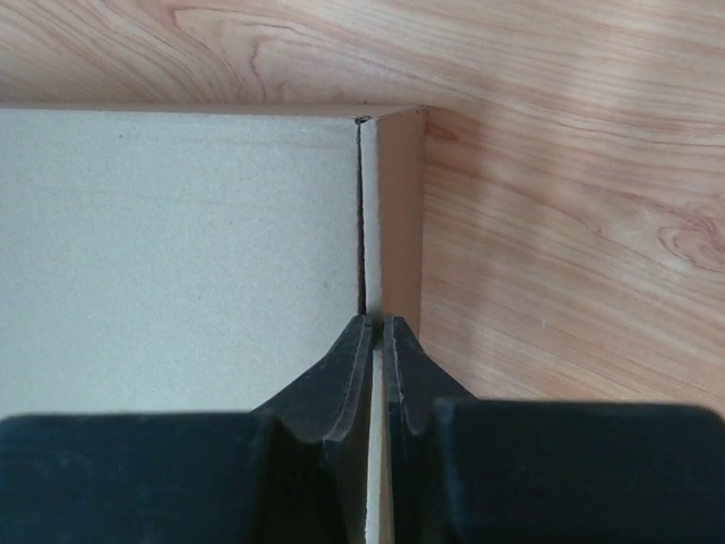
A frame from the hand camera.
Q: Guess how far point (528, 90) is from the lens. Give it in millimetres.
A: 165mm.
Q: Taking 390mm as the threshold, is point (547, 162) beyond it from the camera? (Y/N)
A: N.
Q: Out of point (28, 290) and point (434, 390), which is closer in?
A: Point (434, 390).
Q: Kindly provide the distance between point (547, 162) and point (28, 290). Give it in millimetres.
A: 208mm.
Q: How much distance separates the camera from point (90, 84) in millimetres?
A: 230mm.
